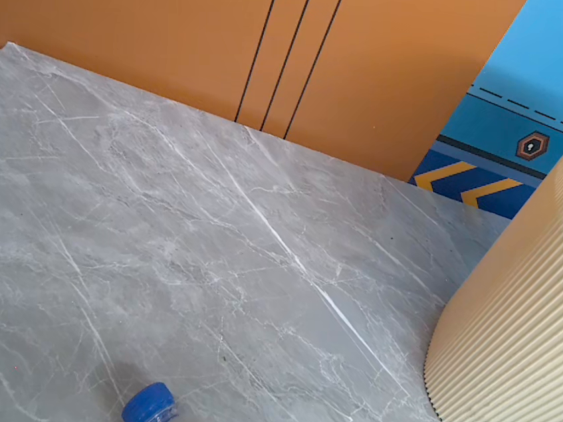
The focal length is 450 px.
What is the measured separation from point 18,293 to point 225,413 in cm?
18.2

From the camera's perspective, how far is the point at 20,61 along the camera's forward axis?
21.16 inches

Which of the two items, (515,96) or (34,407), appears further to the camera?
(515,96)

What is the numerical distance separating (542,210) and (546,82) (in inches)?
12.21

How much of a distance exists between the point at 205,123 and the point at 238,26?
0.394 ft

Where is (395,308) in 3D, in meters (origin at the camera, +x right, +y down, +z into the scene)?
(0.123, 0.099, 0.478)

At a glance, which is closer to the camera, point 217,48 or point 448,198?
point 217,48

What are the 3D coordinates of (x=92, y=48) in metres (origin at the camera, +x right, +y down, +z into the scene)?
(-0.237, -0.191, 0.567)

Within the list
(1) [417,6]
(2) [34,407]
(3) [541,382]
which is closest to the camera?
(2) [34,407]

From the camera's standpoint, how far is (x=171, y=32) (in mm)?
551

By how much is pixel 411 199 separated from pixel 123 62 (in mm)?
426

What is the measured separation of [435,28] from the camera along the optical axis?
536 millimetres

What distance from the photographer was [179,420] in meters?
0.29

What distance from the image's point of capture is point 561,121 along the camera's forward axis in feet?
2.00

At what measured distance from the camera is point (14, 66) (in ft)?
1.73

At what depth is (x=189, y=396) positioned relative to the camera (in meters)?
0.34

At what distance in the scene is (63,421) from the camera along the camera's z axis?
0.30m

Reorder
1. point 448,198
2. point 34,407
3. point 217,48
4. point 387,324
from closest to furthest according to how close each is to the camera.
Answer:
point 34,407 → point 387,324 → point 217,48 → point 448,198

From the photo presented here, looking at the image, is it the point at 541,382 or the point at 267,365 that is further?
the point at 267,365

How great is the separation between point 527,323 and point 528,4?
374 millimetres

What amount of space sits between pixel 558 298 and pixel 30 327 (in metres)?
0.38

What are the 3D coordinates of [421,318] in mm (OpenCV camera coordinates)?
(153, 110, 482)

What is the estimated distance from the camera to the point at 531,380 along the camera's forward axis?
327 millimetres
